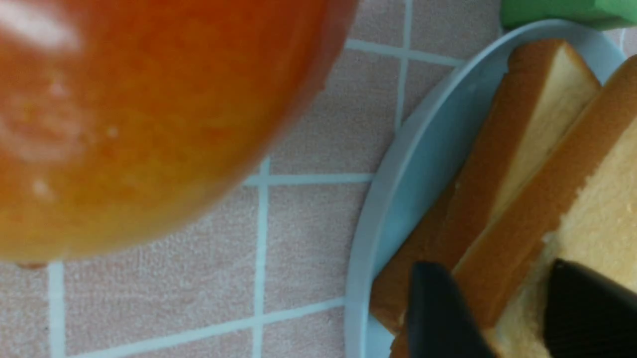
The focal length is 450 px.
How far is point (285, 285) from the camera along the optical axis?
5.51 inches

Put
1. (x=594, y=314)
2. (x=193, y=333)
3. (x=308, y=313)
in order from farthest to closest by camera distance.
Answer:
(x=308, y=313) → (x=193, y=333) → (x=594, y=314)

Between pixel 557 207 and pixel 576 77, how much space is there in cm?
4.7

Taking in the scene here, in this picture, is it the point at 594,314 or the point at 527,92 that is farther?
the point at 527,92

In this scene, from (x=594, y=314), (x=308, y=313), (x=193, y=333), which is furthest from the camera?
(x=308, y=313)

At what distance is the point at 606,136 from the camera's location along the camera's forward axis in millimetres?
127

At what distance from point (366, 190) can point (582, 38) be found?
9.9 centimetres

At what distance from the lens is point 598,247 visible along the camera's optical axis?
12.7cm

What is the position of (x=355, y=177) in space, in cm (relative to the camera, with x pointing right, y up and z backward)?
(1.1, 0.2, -14.5)

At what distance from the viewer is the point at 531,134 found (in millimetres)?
130

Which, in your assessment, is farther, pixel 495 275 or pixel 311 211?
pixel 311 211

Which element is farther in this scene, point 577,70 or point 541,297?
point 577,70

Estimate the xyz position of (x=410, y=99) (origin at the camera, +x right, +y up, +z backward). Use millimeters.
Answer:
(30, 29, -151)

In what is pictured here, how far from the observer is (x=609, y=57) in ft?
0.590

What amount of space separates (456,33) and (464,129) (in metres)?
0.034

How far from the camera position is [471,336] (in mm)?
87

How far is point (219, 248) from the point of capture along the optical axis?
126 mm

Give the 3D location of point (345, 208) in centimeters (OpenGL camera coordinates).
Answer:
(0.8, -0.8, -14.5)

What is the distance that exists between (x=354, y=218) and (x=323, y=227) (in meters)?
0.011

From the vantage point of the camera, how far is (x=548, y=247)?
0.363 feet

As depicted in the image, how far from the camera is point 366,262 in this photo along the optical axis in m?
0.131

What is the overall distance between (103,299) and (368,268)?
6.9 centimetres

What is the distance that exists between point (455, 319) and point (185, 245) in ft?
0.231
